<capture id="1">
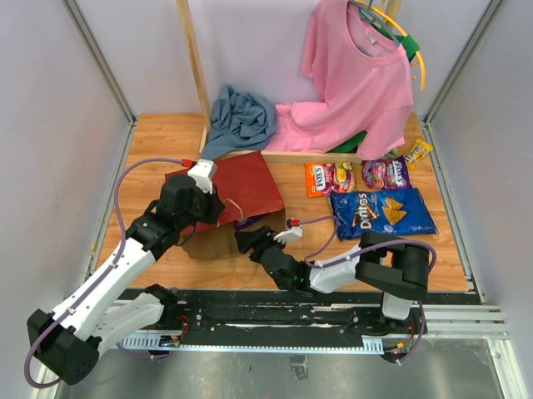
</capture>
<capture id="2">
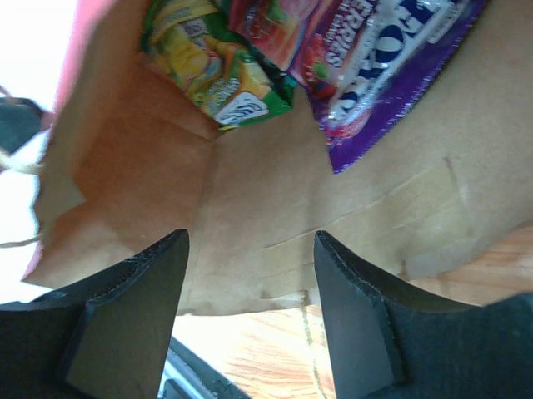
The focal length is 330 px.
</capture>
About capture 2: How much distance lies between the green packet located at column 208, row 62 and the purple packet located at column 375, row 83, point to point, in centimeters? roughly 16.8 centimetres
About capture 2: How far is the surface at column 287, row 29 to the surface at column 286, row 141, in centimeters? roughly 8.9 centimetres
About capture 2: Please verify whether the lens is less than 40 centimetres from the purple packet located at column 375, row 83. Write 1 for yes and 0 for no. 1
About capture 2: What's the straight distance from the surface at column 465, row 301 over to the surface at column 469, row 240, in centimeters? roughly 2.8 centimetres
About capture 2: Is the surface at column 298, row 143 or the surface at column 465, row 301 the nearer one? the surface at column 465, row 301
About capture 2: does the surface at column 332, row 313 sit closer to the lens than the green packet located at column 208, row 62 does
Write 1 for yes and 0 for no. 1
